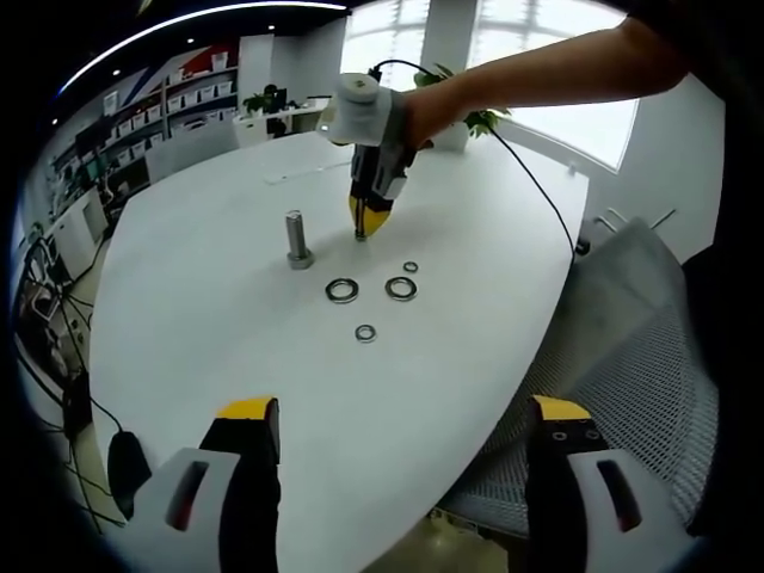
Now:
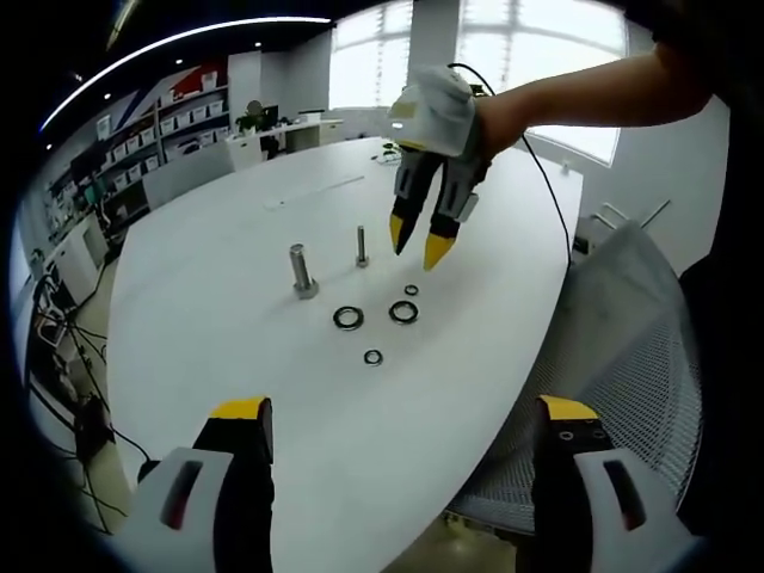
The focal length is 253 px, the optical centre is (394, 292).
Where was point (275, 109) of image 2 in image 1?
[283, 92]
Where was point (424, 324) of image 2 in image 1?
[421, 302]
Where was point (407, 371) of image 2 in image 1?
[402, 350]
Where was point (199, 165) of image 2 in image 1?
[204, 143]
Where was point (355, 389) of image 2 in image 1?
[343, 366]
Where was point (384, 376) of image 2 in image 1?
[377, 355]
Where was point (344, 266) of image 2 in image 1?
[342, 238]
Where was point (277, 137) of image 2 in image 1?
[284, 120]
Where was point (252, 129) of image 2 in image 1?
[259, 111]
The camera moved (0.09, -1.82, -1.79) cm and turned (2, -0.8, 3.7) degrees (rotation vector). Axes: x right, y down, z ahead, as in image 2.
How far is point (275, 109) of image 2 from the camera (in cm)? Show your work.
Same point in image 1: (283, 92)
Lens distortion: too large to triangulate
Estimated depth: about 244.0 cm
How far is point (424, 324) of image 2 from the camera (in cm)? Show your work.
Same point in image 1: (421, 302)
Lens distortion: small
Without the rotation = (421, 302) rotated by (-2, 0.8, -3.7) degrees = (426, 309)
Shift in y = 309 - 324 = -15 px
Pixels from centre = 309 - 292 = 17 px
Depth = (focal length * move down - pixels from centre * move ahead) / shift = (253 * (-1.82) - 17 * (-1.79)) / (-15) = (-460.46 - (-30.43)) / (-15) = -430.03 / (-15) = 28.7 cm
